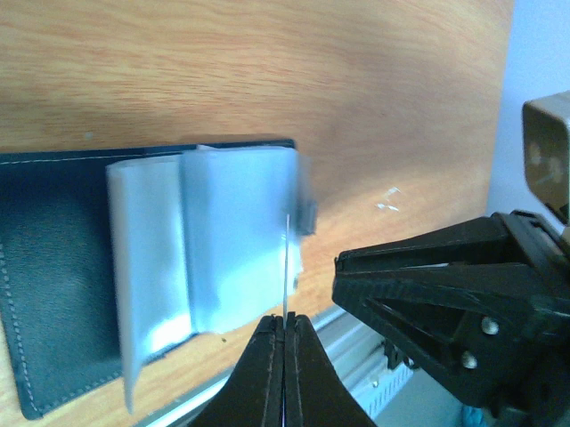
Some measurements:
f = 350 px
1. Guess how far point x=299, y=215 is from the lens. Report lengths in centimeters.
21.9 cm.
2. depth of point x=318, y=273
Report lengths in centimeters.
26.9 cm.
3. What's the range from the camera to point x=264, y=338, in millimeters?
77 mm.
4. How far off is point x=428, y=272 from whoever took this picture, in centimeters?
14.5 cm.
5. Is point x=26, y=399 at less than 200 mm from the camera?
Yep.
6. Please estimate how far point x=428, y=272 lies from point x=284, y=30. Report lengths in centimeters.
15.6 cm.
